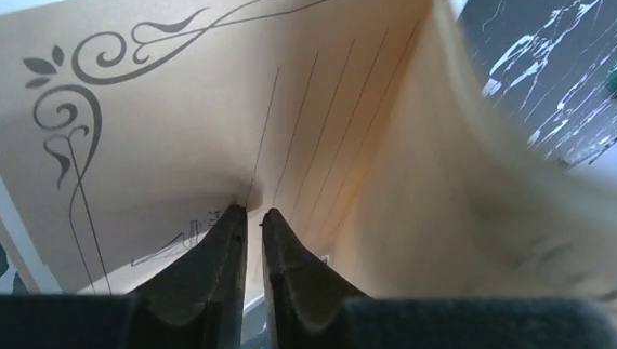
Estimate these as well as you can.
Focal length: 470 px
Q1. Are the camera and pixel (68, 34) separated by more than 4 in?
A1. No

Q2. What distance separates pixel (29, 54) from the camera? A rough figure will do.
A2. 7 cm from the camera.

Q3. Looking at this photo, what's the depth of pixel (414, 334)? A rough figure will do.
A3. Maybe 3 cm.

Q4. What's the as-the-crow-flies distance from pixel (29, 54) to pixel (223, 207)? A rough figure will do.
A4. It comes to 8 cm.

